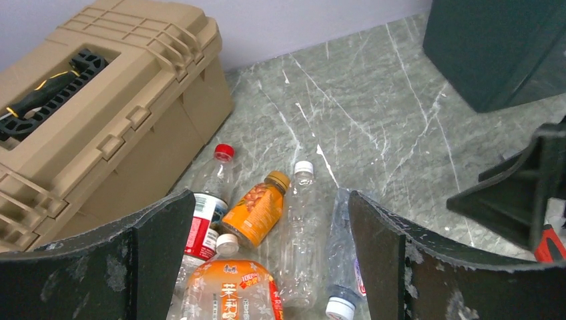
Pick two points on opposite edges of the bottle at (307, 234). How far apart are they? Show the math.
True size ≈ 6.3 cm
Edge pixels: (280, 234), (325, 234)
Apparent size = 325 - 280 = 45 px
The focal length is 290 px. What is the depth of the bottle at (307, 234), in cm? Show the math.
Distance from the camera = focal length × true size / apparent size = 290 × 6.3 / 45 = 40.6 cm
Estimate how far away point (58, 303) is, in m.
0.06
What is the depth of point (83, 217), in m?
0.35
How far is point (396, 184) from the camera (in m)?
0.45
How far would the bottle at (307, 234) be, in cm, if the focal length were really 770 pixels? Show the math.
Distance from the camera = focal length × true size / apparent size = 770 × 6.3 / 45 = 107.8 cm
